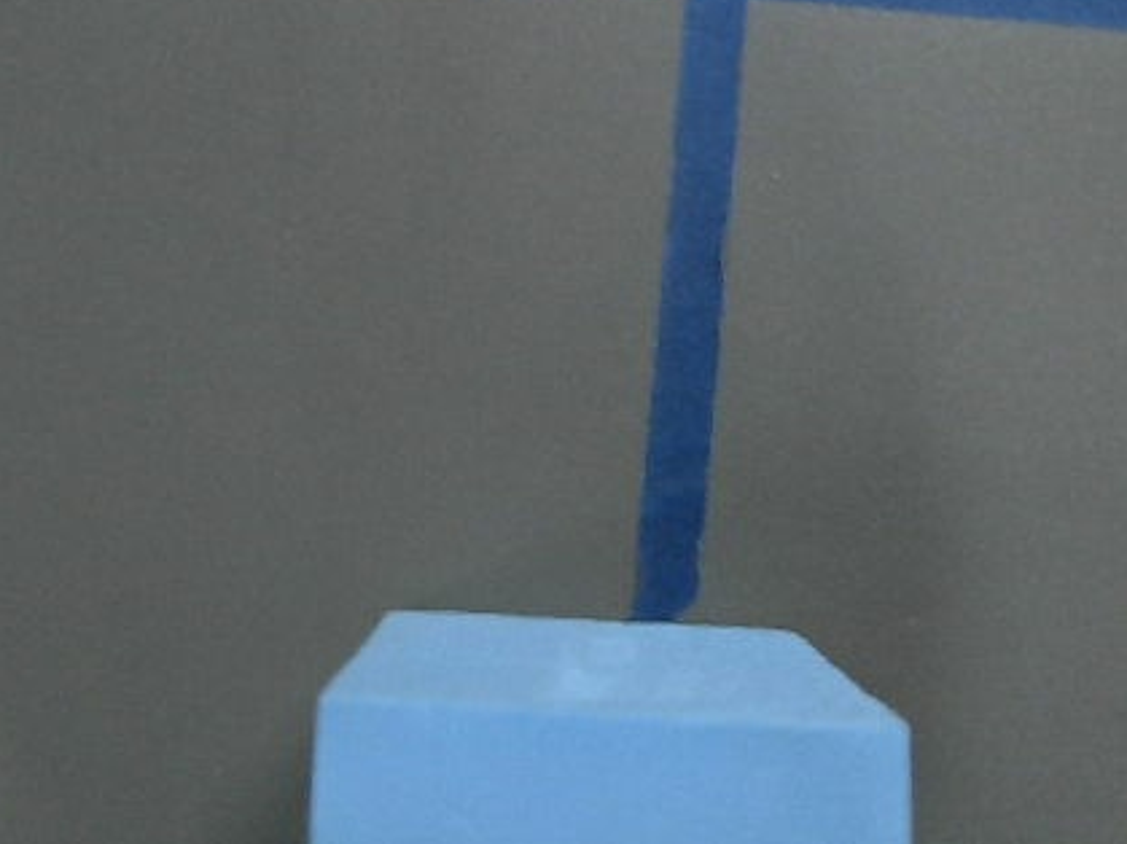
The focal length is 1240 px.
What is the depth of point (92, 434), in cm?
18.9
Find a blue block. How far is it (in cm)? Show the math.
Pixel: (507, 759)
Opposite edges: (316, 759), (907, 759)
Span in the image = 907 - 316 = 591 px
Actual span ≈ 6.0 cm
Distance = focal length × actual span / span in the image = 1240 × 6.0 / 591 = 12.6 cm
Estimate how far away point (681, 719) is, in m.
0.126
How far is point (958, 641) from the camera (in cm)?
18.4
